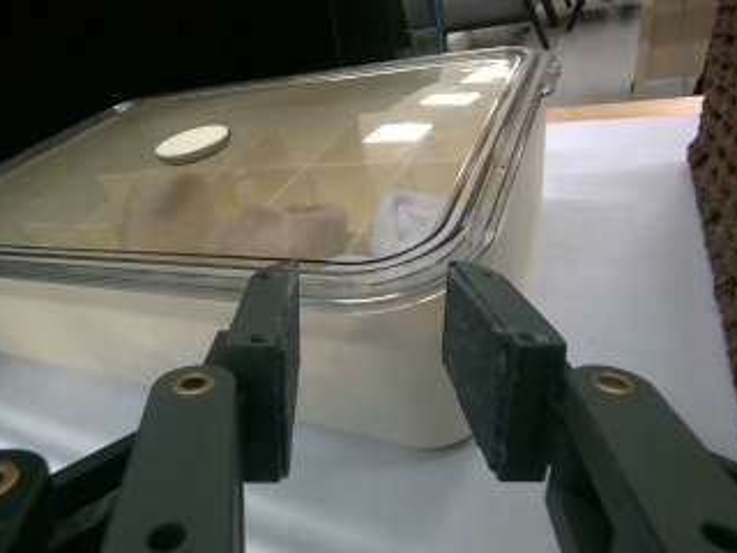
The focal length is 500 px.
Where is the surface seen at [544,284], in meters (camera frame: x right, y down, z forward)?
(0.078, 0.004, 0.227)

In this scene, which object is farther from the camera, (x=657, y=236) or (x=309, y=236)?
(x=657, y=236)

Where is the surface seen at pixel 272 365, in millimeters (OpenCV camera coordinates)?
(-14, 13, 74)

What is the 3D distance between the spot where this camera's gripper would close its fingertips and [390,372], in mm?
36

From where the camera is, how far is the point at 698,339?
0.187m

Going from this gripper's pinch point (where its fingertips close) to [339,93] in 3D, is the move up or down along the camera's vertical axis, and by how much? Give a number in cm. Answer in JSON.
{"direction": "up", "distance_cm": 11.2}

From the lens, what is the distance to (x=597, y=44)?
273.4cm

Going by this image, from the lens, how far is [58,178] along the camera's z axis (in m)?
0.270

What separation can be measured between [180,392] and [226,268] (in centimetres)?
7.3

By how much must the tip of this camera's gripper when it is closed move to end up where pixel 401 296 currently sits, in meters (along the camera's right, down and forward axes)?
(0.007, -0.004, 0.005)

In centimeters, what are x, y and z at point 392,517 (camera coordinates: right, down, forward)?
(0.7, 7.2, 15.1)

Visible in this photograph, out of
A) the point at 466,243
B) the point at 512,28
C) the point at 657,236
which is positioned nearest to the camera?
the point at 466,243

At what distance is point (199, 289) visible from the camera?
14.8 centimetres

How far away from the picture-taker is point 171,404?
6.4 cm

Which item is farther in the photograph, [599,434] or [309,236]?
[309,236]

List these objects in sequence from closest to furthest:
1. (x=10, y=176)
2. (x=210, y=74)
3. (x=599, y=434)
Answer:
(x=599, y=434) → (x=10, y=176) → (x=210, y=74)

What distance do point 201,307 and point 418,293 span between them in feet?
0.246

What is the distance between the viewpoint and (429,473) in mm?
161

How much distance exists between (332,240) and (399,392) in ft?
0.169

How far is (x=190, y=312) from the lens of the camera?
0.159m

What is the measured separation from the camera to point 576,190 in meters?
0.290

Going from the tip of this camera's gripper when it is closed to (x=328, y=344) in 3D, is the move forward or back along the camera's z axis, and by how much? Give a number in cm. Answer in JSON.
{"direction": "forward", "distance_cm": 3.1}

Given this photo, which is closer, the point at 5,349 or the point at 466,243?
the point at 466,243

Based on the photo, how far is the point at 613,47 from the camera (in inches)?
104.03

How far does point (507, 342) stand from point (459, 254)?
0.046 m

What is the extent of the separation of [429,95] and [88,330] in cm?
19.2

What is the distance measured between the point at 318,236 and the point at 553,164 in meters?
0.215
